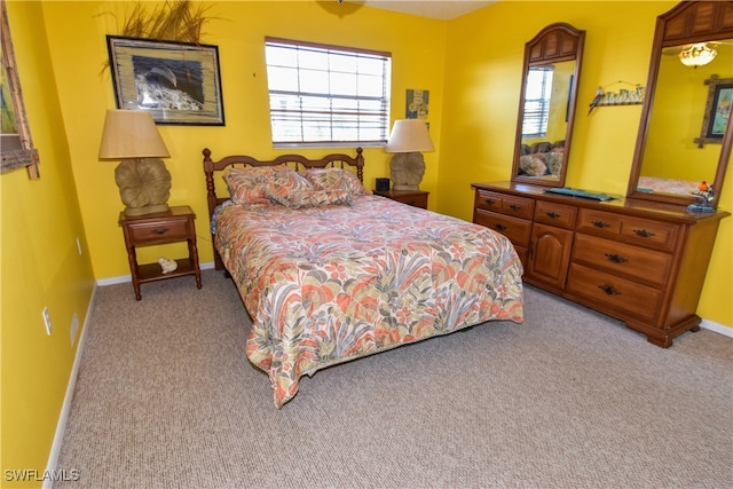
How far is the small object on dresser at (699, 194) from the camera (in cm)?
239.8
